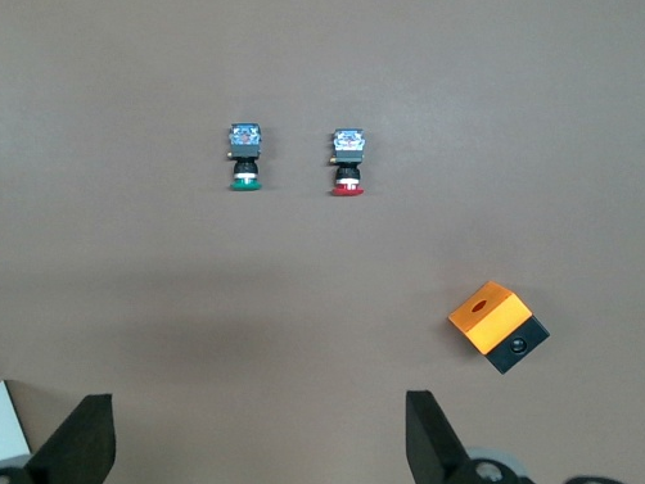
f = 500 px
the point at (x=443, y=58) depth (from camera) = 60.9 centimetres.
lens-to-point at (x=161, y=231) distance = 62.6 centimetres.
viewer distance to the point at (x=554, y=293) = 65.0 centimetres.
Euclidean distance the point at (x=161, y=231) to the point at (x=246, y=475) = 34.5 centimetres.
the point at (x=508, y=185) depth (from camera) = 63.1 centimetres.
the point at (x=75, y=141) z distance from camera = 60.9 centimetres.
